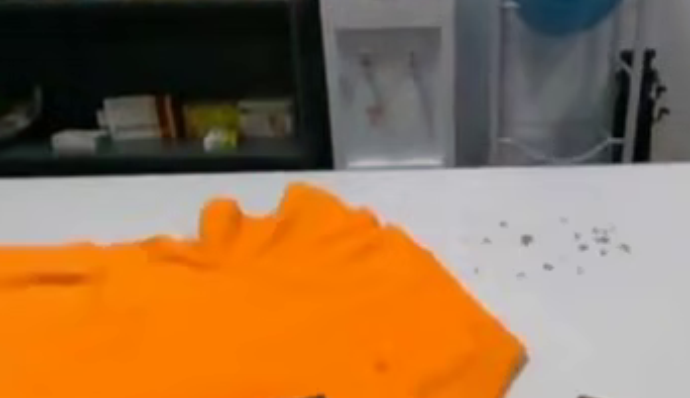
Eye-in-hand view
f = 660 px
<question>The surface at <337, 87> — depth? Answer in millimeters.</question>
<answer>About 1584 millimeters</answer>
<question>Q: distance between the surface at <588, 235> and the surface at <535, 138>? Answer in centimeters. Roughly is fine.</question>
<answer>About 153 centimeters</answer>
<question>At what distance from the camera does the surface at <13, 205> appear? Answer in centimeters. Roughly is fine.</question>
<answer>About 61 centimeters</answer>
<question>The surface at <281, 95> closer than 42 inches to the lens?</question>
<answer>No</answer>
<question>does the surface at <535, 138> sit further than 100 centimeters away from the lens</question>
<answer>Yes</answer>
